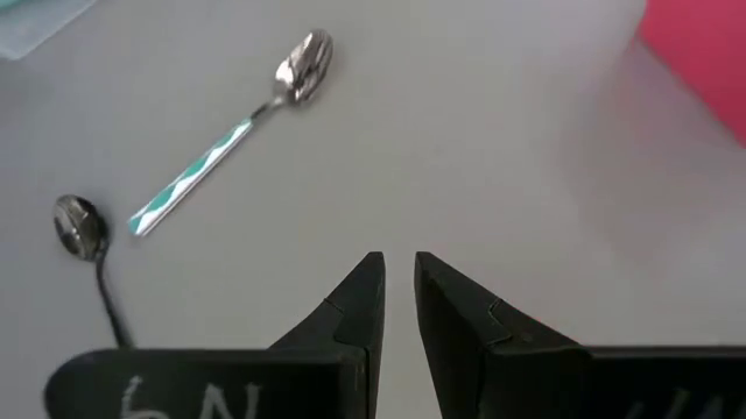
Which side edge of the image is the teal handle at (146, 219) close to, right or left? -> left
Suppose a hand presses on the camera-view left side of the teal handle and shoves it sideways; will the teal handle go away from the gripper or toward the gripper? -> toward the gripper
